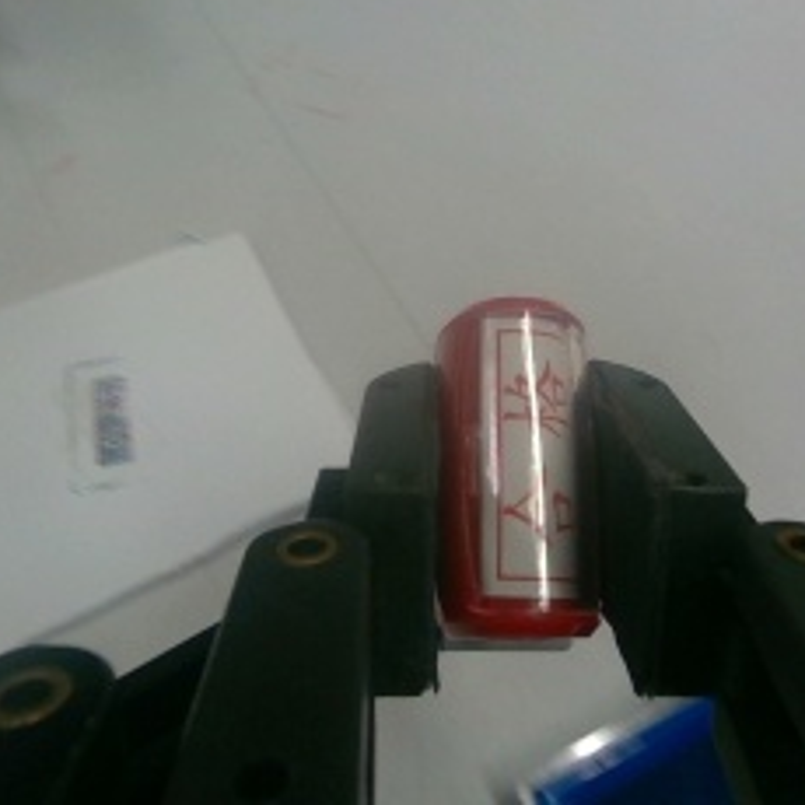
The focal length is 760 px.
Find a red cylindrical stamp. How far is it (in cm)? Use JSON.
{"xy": [519, 593], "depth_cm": 8.4}
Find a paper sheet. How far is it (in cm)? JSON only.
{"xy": [26, 460], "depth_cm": 22.0}
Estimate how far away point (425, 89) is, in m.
0.318
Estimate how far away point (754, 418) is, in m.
0.246
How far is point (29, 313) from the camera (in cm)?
24.5
